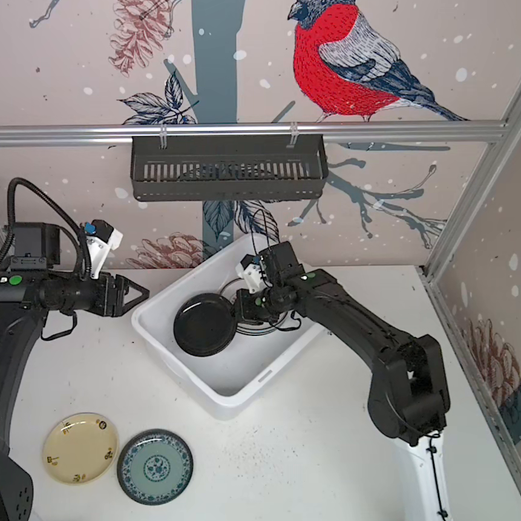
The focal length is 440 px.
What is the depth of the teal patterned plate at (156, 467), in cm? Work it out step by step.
Edges: (129, 494), (182, 440)
Real size ≈ 14.6 cm
Size in the image = √((182 - 129)² + (494 - 440)²) = 76 px
Depth = focal length · real size / size in the image = 440 · 14.6 / 76 = 84.5 cm
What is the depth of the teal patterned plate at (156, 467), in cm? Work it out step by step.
Edges: (129, 440), (182, 494)
Real size ≈ 15.4 cm
Size in the image = √((182 - 129)² + (494 - 440)²) = 76 px
Depth = focal length · real size / size in the image = 440 · 15.4 / 76 = 89.2 cm
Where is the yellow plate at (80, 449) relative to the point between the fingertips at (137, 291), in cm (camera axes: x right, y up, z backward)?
-13.5, -32.0, -12.7
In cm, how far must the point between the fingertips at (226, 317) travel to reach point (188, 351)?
11.4
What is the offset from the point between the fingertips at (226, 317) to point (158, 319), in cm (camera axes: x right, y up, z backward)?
-15.3, -0.4, -1.5
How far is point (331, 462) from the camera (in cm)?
89.8
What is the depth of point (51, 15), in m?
0.805
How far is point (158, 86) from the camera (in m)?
0.903
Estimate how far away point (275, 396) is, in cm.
99.0
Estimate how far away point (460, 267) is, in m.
1.177
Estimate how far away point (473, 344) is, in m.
1.096
